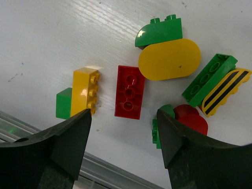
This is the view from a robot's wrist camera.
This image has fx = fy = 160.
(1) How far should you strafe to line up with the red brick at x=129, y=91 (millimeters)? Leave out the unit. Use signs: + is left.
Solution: -5
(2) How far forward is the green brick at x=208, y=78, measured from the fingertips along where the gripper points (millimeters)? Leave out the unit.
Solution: 36
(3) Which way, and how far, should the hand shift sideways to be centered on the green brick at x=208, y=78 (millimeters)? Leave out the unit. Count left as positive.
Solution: -90
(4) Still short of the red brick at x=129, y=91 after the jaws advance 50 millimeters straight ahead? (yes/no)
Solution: no
